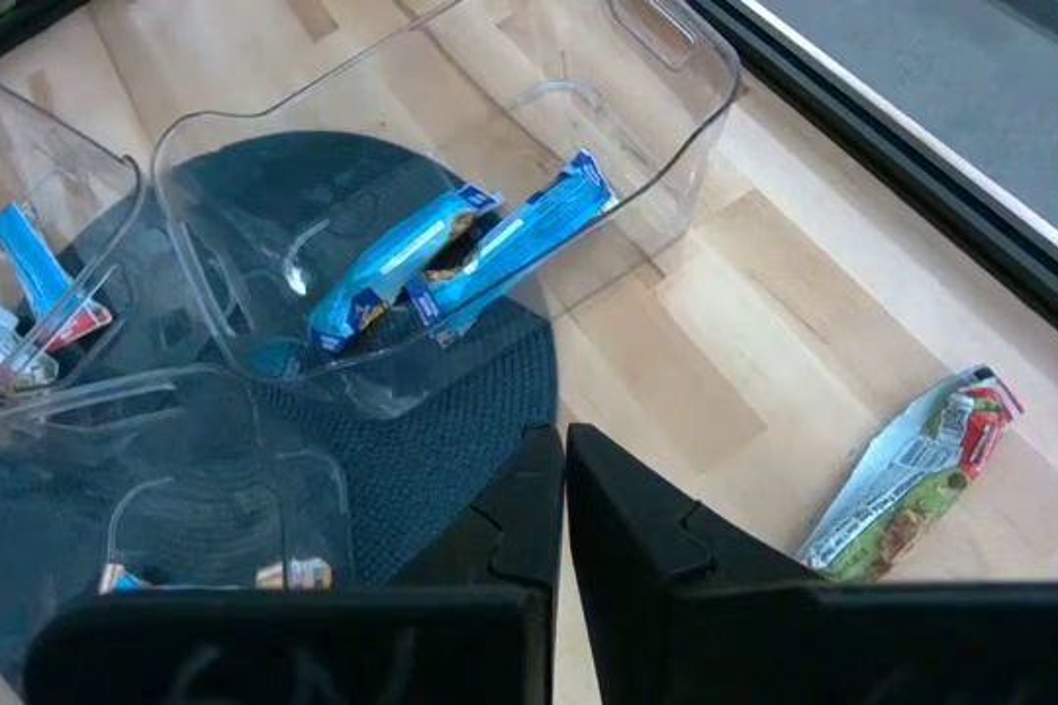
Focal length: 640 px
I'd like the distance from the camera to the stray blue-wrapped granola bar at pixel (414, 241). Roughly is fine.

around 14 in

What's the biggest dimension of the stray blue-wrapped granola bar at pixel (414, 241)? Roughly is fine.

around 5 in

